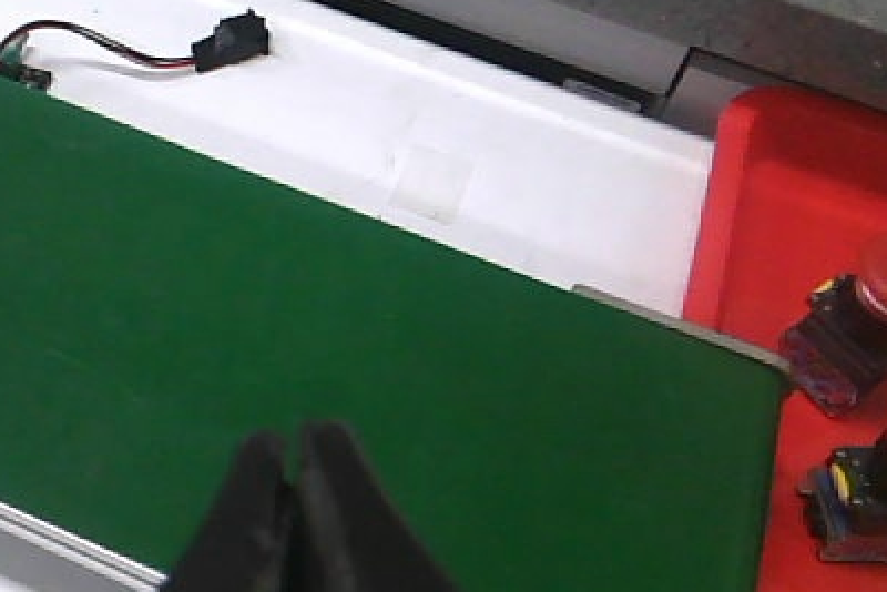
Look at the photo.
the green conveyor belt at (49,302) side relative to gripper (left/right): left
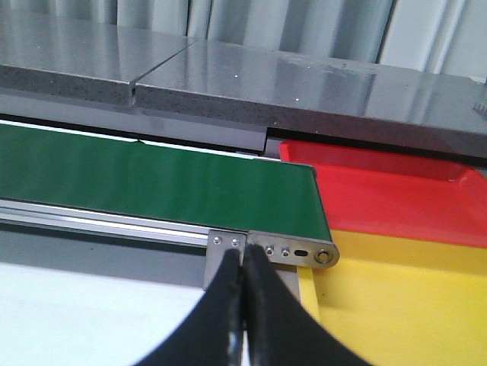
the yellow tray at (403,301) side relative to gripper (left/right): right
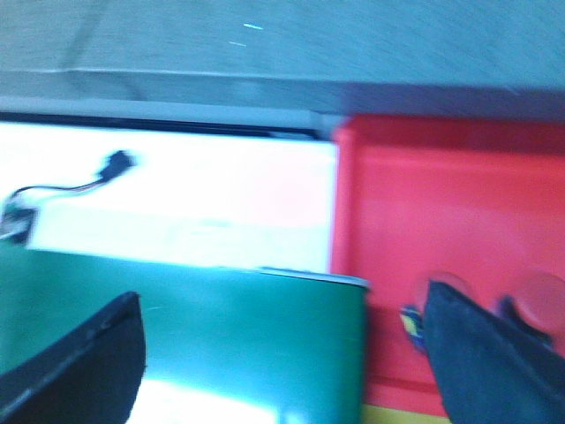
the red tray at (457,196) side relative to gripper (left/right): right
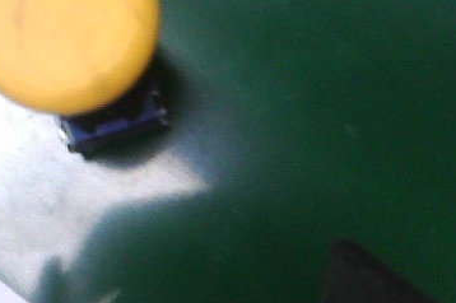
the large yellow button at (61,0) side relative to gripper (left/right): left
